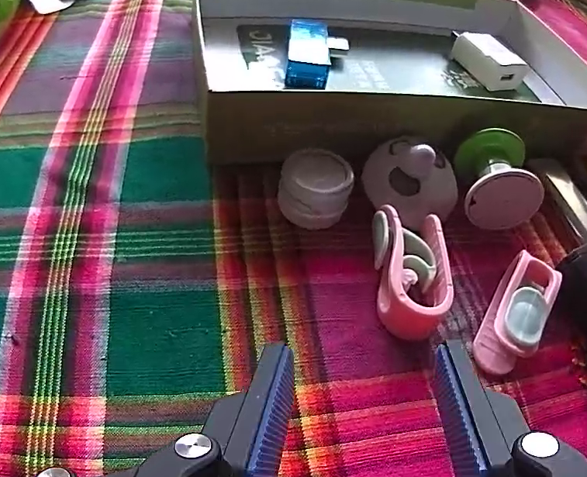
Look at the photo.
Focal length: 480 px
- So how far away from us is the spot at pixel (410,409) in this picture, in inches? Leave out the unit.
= 5.4
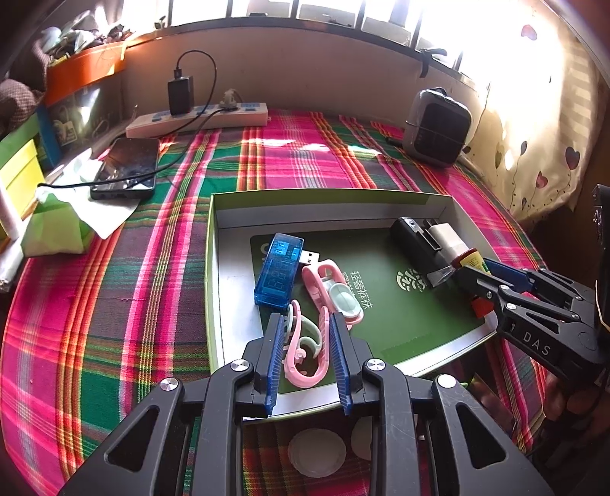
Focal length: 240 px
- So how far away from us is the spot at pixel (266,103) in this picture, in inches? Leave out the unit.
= 17.0
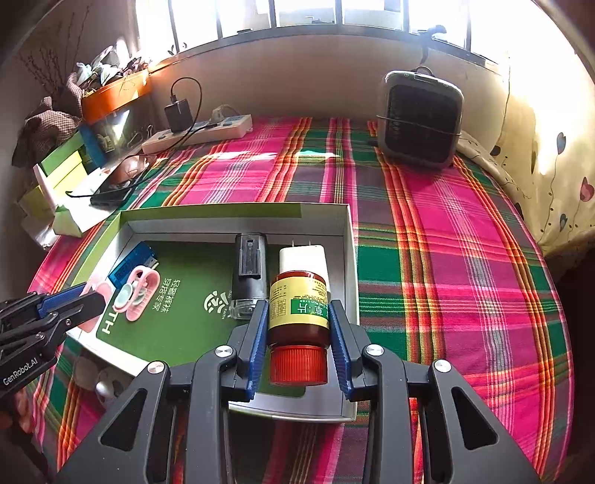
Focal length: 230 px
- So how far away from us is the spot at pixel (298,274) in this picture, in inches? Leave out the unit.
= 4.5
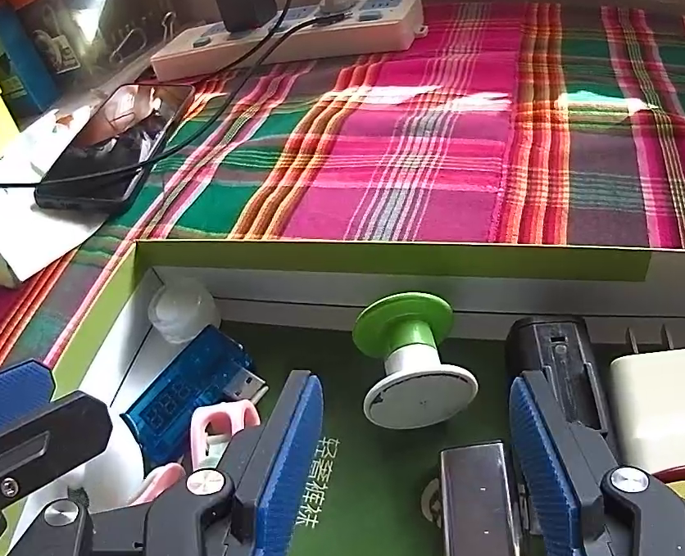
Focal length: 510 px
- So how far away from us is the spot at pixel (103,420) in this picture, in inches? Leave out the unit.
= 4.9
